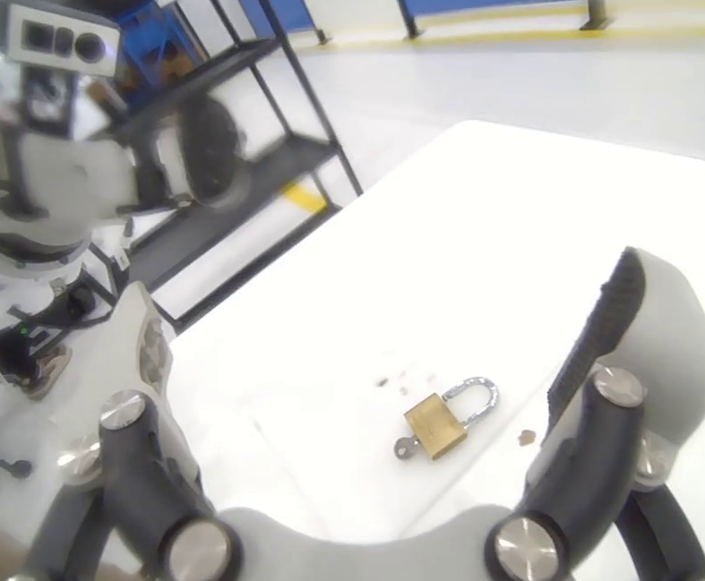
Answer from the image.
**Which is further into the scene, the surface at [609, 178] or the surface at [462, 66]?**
Looks like the surface at [462, 66].

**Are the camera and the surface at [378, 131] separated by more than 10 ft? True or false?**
False.

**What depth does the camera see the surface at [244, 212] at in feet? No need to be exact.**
4 ft or so.

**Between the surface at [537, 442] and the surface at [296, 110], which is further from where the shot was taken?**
The surface at [296, 110], it's more distant.

